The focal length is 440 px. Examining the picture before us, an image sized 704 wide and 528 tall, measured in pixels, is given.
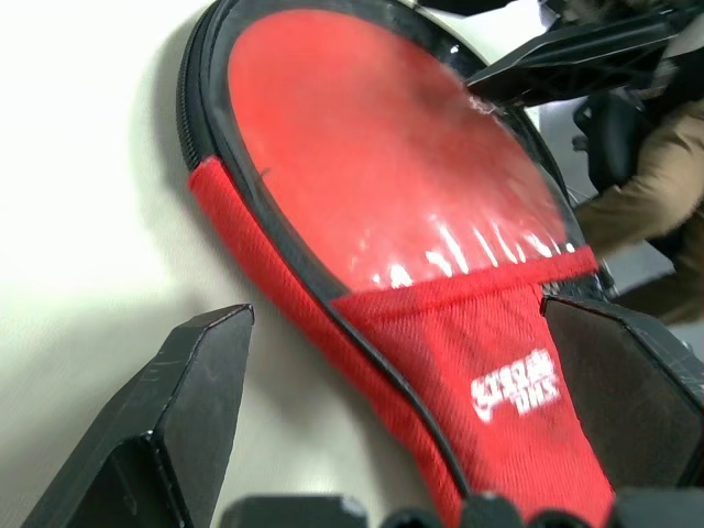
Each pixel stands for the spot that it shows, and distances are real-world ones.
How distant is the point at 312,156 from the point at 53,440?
0.354ft

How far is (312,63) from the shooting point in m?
0.174

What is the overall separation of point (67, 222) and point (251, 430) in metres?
0.073

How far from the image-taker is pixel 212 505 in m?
0.073

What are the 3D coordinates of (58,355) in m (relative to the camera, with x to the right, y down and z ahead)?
(-0.069, 0.021, 0.099)

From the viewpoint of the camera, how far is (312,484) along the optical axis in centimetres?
11.4

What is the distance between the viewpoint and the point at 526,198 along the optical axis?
8.06 inches

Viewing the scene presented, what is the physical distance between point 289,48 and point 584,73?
0.116 metres

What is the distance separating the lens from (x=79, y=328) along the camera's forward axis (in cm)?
10.4

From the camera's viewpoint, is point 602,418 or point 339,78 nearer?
point 602,418

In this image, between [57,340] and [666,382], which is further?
[57,340]

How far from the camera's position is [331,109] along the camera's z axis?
167 mm

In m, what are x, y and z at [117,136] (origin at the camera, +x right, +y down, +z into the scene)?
(-0.071, -0.039, 0.128)

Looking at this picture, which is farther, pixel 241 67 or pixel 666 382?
pixel 241 67

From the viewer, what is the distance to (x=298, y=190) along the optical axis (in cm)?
13.8

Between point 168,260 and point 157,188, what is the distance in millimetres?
23

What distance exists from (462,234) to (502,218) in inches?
1.12

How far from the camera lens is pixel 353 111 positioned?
173 millimetres

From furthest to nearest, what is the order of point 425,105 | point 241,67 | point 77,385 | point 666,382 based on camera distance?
point 425,105
point 241,67
point 77,385
point 666,382

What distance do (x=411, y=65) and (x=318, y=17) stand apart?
0.166 feet

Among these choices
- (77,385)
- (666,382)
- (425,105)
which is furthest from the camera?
(425,105)

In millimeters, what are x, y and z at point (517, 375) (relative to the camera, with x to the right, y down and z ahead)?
(52, 35, 136)

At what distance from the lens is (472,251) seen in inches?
6.68
